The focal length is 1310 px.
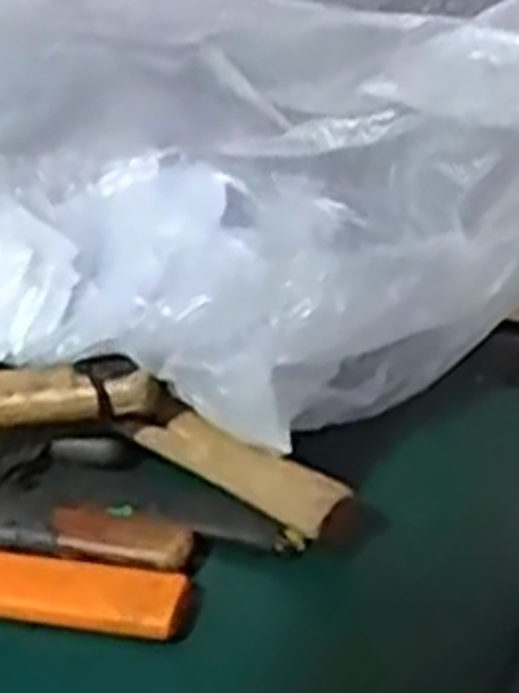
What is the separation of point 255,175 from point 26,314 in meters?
0.111

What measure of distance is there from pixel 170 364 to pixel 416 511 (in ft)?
0.364

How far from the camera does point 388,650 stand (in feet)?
1.518

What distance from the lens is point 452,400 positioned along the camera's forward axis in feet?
1.789

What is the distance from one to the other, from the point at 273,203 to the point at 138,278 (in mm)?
67

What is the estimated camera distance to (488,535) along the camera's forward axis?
496mm

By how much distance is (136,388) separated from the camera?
0.492 m

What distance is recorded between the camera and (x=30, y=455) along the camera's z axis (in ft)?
1.693

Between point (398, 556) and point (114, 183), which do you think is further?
point (114, 183)

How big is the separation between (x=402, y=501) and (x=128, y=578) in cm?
11.2

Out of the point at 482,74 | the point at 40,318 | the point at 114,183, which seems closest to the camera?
the point at 482,74

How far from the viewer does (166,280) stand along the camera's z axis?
0.511m

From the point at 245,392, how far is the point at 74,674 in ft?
0.380

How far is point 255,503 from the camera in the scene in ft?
1.574

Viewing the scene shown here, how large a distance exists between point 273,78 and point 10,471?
187 mm

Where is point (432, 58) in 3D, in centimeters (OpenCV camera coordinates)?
(6.2, -10.2, 47.0)

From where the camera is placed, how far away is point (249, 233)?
0.529m

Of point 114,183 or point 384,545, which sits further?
point 114,183

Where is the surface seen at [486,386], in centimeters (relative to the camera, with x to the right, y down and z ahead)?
(9.6, 1.7, 55.4)

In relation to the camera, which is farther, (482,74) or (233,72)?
(233,72)

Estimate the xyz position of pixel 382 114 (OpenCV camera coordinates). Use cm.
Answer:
(4.6, -8.7, 49.2)

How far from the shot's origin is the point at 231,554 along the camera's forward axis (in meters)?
0.483

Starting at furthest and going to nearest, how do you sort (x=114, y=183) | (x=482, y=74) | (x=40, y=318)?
(x=114, y=183)
(x=40, y=318)
(x=482, y=74)
